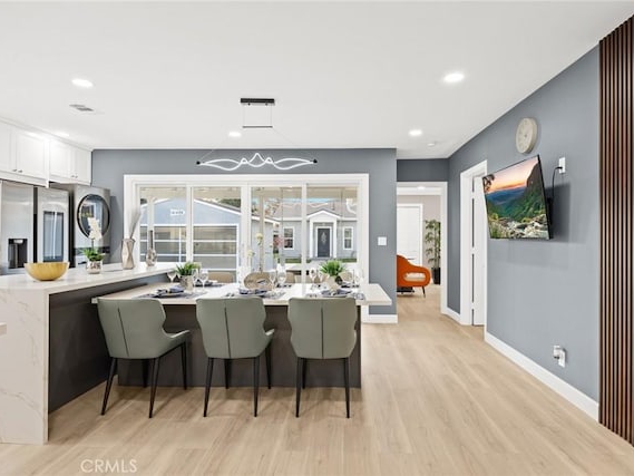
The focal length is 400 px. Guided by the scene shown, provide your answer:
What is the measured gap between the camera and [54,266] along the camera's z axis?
108 inches

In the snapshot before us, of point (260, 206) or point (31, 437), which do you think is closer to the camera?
point (31, 437)

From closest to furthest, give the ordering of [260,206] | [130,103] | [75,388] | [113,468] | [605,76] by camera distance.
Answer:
[113,468] → [605,76] → [75,388] → [130,103] → [260,206]

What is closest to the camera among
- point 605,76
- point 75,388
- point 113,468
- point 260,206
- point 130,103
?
point 113,468

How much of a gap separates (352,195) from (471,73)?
3056mm

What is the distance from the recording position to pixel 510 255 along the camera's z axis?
158 inches

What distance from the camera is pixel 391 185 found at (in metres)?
5.75

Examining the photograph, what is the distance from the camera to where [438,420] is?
2661 millimetres

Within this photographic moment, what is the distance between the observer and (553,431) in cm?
248

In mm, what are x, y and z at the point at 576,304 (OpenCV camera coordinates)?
(1905, 490, 2881)

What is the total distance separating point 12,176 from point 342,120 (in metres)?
3.74

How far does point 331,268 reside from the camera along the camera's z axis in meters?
3.31

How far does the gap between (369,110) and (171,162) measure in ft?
11.0

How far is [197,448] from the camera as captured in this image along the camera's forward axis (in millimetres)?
2326

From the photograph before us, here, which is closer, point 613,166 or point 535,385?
point 613,166

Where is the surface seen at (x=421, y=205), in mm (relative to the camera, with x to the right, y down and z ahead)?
(2694, -831, 10197)

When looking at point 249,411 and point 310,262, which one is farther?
point 310,262

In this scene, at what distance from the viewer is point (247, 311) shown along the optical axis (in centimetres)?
271

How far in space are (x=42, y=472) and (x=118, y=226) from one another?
175 inches

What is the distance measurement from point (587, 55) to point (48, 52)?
3754 millimetres

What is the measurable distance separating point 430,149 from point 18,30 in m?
4.82

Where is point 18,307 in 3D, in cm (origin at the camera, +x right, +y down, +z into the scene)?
(-175, 41, 239)

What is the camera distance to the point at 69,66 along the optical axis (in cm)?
305
